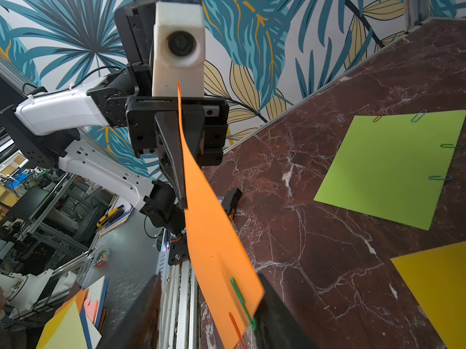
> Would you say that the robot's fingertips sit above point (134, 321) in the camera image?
Yes
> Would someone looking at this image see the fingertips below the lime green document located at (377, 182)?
Yes
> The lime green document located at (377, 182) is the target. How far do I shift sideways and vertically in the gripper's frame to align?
11.2 in to the right; 2.8 in down
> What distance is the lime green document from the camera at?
Roughly 12.8 in
